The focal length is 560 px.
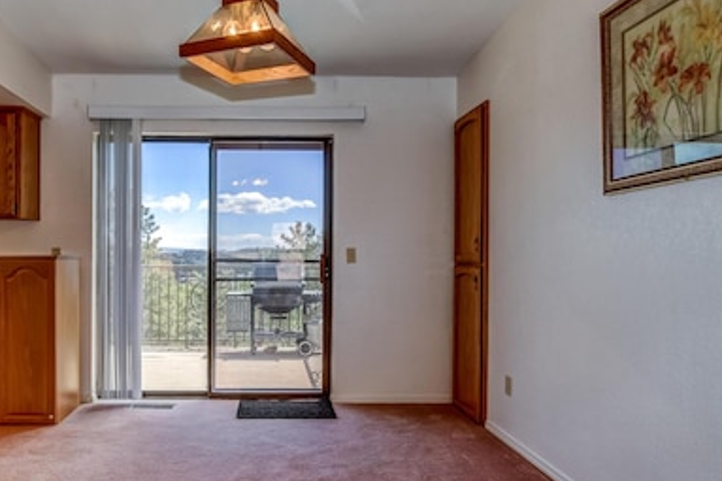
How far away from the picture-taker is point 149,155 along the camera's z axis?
171 inches

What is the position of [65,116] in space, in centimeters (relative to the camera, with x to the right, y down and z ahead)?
(-229, -97, 404)

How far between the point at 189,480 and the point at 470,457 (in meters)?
1.56

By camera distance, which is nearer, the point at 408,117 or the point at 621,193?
the point at 621,193

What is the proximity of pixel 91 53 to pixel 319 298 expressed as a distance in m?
2.48

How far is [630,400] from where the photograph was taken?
242 cm

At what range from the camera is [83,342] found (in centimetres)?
406

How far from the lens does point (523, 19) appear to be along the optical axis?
3.37 meters

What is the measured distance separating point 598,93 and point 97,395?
382 centimetres

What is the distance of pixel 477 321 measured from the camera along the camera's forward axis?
400 cm

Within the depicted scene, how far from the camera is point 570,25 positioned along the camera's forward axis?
2.88m

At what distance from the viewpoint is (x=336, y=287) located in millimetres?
4396

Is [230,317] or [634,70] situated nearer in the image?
[634,70]

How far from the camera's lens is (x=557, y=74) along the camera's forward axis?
9.88 ft

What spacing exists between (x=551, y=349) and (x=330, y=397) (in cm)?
190

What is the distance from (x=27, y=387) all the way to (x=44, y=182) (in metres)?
1.56

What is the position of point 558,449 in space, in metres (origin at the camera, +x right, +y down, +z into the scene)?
(0.95, 1.04, 2.96)

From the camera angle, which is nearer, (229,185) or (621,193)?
(621,193)

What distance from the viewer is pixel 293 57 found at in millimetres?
2214

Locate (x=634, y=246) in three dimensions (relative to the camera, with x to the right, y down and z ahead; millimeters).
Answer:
(1051, 23, 2413)

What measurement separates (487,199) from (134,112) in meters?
2.63
